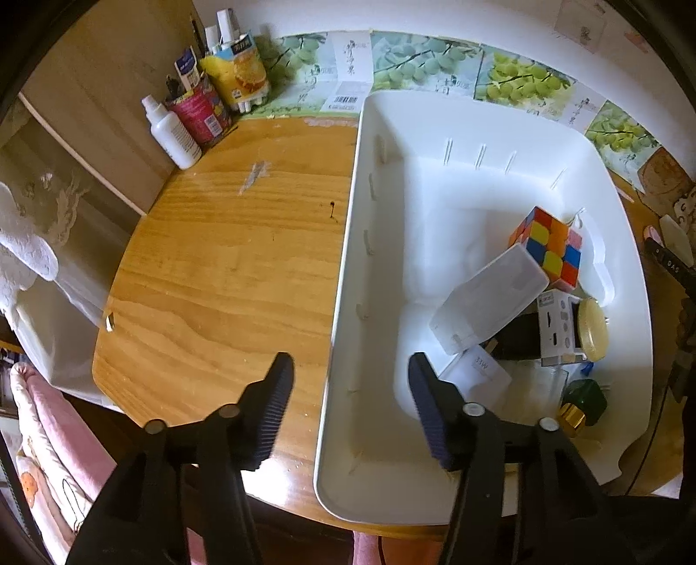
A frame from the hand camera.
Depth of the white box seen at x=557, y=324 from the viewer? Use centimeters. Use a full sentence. From where the picture was taken, the white box seen at x=557, y=324 is about 15.0 centimeters away.
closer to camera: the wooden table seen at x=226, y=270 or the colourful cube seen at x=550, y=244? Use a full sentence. Looking at the wooden table seen at x=226, y=270 and the colourful cube seen at x=550, y=244, what sits nearer the lens is the colourful cube.
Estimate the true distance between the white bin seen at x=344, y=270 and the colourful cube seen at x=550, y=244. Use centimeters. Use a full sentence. From the white bin seen at x=344, y=270 to the colourful cube seen at x=550, y=244 it is 16.8 centimeters.
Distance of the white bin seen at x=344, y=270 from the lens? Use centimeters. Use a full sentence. The white bin seen at x=344, y=270 appears at a camera distance of 14.2 centimeters.
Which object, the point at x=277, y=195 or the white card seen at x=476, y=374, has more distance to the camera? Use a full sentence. Of the point at x=277, y=195 and the white card seen at x=476, y=374, the one with the larger depth is the point at x=277, y=195.
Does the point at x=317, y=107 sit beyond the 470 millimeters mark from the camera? No
